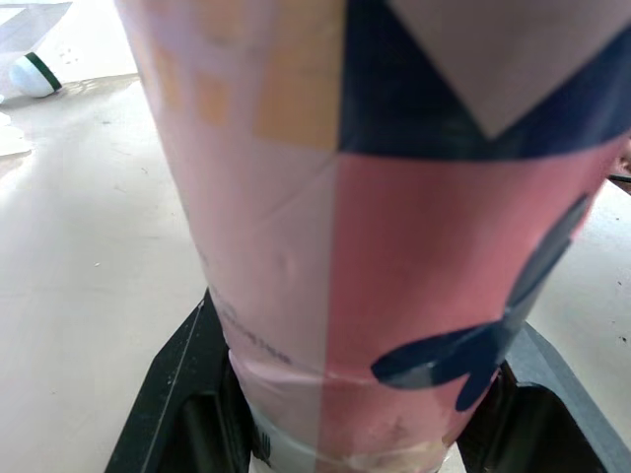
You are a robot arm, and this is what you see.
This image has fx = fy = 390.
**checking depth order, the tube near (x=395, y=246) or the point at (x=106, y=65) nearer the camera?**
The tube near (x=395, y=246).

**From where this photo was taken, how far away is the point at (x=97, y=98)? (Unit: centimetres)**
It's roughly 24 cm from the lens.

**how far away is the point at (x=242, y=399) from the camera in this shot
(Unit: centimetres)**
7 cm, roughly.

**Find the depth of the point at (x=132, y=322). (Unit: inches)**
5 in, roughly.

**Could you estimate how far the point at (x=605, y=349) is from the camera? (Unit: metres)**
Roughly 0.11 m.

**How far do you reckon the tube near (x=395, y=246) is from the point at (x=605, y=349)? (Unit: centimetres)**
Roughly 10 cm in a straight line.

